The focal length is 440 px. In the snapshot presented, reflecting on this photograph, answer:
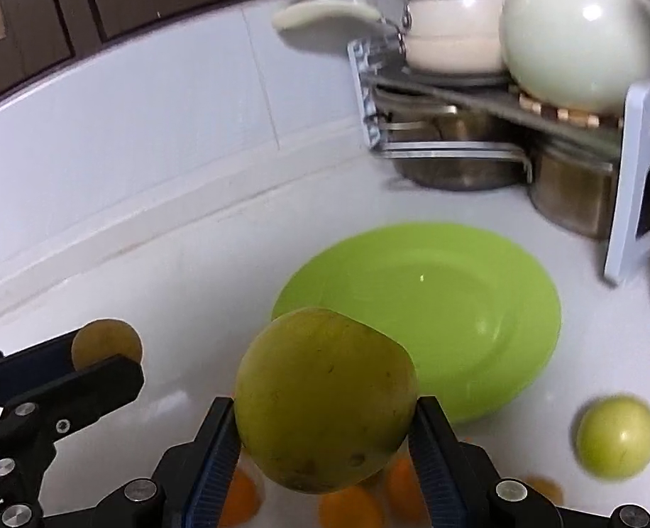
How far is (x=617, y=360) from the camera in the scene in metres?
0.25

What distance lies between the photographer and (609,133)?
26.2 cm

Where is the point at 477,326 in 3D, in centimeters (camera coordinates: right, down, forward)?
(11.2, 4.5, 30.4)

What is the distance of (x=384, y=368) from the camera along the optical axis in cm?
10.0

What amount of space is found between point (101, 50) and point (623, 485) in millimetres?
677

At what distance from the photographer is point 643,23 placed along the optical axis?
21.1 centimetres

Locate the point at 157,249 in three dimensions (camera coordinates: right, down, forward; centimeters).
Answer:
(-20.8, -2.0, 51.7)

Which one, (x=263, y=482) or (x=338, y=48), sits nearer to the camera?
(x=263, y=482)

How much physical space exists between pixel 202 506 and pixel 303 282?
0.30 meters

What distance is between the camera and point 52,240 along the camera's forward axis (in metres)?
0.49

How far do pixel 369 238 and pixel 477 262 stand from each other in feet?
0.34

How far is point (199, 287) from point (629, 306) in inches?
15.57

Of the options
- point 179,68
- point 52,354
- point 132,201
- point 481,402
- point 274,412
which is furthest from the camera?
point 132,201

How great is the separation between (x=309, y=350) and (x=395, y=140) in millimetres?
414

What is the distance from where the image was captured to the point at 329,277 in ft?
1.23

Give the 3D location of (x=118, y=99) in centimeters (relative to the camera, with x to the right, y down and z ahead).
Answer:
(-24.5, -20.0, 45.5)

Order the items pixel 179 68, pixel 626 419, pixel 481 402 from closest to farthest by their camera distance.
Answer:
pixel 626 419 < pixel 481 402 < pixel 179 68

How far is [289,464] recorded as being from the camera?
0.09 meters

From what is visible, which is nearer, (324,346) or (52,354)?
(324,346)

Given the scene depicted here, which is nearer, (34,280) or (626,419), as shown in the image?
(626,419)

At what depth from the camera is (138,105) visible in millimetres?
470

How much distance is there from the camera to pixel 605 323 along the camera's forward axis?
0.28 metres

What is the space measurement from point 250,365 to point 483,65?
0.40 meters
